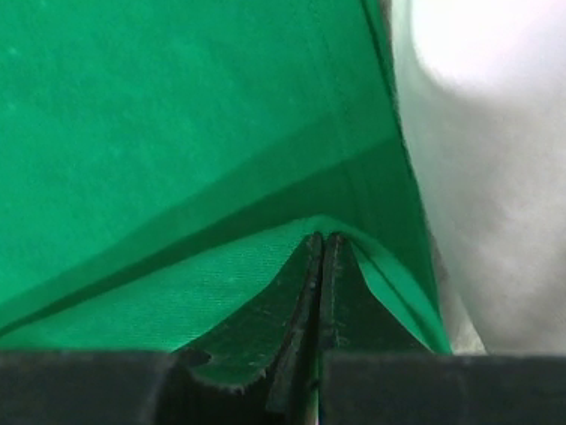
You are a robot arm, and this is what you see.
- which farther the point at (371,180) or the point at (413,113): point at (371,180)
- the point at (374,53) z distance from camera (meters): 0.180
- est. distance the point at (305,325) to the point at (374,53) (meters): 0.112
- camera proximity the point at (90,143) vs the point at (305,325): point at (305,325)
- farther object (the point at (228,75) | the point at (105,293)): point at (105,293)
